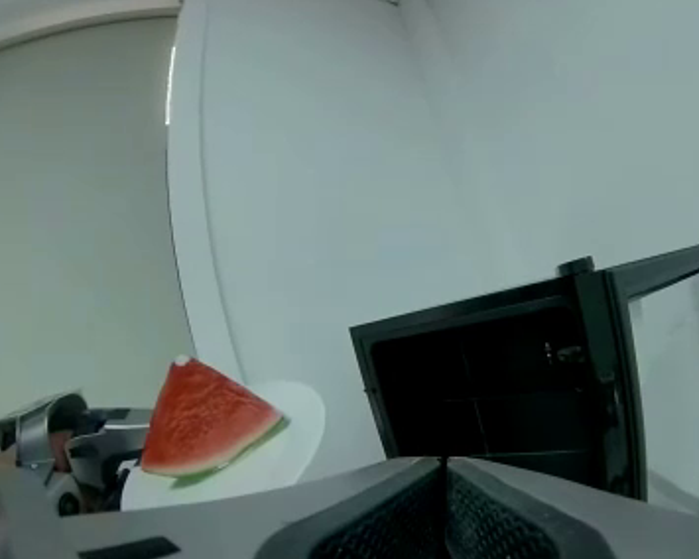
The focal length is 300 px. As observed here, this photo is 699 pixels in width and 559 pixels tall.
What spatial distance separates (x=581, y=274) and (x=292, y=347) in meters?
0.748

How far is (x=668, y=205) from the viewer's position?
494mm

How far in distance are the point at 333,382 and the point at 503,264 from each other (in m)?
0.750

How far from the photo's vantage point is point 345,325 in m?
0.900

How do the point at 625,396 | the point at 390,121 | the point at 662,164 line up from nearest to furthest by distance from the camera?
the point at 625,396, the point at 662,164, the point at 390,121

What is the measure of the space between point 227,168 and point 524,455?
1.104 meters

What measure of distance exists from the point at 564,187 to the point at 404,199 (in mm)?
557

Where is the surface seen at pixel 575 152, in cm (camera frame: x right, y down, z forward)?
(67.2, -42.9, 72.5)

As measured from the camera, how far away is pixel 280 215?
915 mm

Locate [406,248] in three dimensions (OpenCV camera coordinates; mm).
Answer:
(194, -109, 1028)

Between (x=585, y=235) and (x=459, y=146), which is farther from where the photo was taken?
(x=459, y=146)

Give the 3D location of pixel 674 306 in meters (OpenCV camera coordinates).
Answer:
(0.422, 0.023, 0.242)

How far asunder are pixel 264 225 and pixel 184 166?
29.7 centimetres

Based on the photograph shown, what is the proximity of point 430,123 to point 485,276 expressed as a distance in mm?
713

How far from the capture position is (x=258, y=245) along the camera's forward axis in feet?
2.874

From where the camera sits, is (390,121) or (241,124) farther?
(390,121)

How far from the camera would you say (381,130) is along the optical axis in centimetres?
110.8

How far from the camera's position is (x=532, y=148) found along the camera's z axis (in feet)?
2.823

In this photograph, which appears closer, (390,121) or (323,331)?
(323,331)

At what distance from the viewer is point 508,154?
3.113 ft

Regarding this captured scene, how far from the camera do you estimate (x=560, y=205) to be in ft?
2.630

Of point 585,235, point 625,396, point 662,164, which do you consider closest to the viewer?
point 625,396

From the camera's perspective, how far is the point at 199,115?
0.898 m
